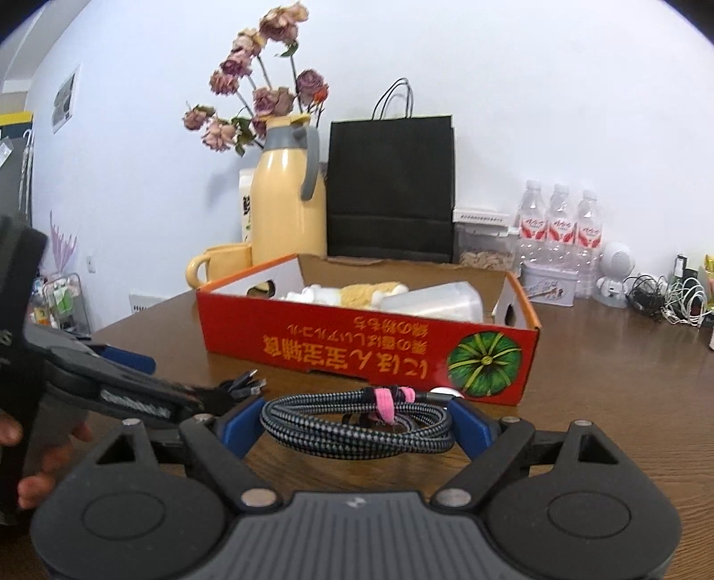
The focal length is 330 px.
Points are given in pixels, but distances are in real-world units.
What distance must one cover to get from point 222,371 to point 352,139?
20.17 inches

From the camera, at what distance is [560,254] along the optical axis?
56.2 cm

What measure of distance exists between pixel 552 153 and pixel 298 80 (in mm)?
527

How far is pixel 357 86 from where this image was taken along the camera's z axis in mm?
628

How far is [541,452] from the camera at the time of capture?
82mm

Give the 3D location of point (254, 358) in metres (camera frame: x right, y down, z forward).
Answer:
(-0.103, 0.036, 0.320)

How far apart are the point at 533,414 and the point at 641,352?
269 millimetres

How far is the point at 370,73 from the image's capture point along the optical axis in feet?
1.993

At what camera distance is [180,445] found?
0.261 ft

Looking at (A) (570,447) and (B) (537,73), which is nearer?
(A) (570,447)

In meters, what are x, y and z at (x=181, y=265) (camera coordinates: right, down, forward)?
(-0.588, -0.190, 0.986)

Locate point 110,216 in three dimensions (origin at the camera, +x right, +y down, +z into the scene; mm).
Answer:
(-1053, -449, 1072)

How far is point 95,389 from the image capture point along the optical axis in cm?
12.3

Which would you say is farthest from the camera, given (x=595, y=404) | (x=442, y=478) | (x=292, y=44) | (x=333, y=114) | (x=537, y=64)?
(x=333, y=114)

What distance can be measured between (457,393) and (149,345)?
1.181 ft

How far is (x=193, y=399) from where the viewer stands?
0.159 meters

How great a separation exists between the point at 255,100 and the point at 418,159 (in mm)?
332

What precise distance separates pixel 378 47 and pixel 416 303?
2.270 feet

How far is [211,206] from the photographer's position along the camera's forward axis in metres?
0.873

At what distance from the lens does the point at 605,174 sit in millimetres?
507

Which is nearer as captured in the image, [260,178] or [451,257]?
[260,178]

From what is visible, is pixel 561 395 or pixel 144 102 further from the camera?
pixel 144 102

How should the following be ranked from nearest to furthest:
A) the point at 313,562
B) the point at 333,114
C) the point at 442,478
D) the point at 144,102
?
the point at 313,562, the point at 442,478, the point at 333,114, the point at 144,102
